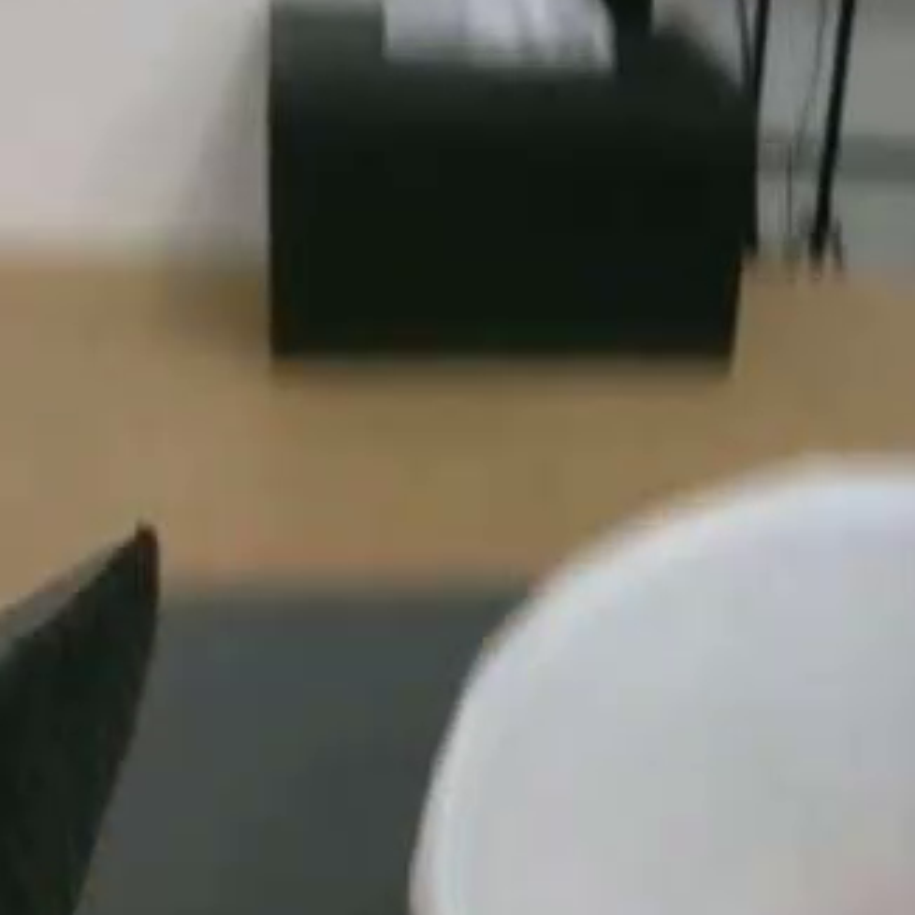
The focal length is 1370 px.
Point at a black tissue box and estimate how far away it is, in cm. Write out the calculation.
Pixel: (464, 203)
Edge pixels: (270, 172), (752, 175)
Apparent span = sqrt((752 - 270)**2 + (175 - 172)**2) = 482 px
Real span ~ 20.0 cm
Depth = focal length * real span / apparent span = 1370 * 20.0 / 482 = 56.8 cm
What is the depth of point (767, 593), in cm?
29.0
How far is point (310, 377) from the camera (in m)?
0.58
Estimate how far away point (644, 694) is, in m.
0.27
